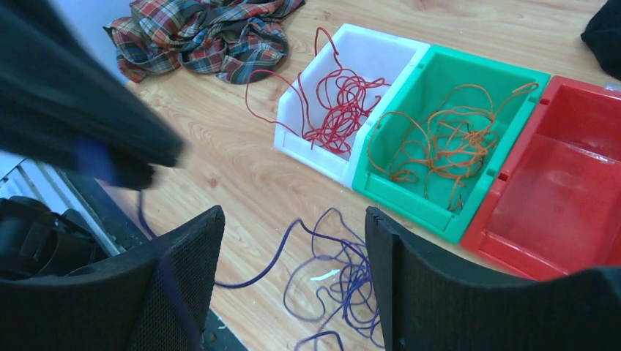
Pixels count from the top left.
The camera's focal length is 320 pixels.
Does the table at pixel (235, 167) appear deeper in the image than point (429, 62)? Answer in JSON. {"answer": true}
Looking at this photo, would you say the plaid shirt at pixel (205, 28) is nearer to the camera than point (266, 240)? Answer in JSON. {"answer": false}
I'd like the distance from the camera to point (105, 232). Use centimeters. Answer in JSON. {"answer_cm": 46}
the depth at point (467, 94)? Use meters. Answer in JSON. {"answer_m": 0.37}
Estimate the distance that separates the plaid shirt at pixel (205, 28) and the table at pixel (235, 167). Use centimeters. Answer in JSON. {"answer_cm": 26}
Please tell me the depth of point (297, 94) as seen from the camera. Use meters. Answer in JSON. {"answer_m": 0.38}
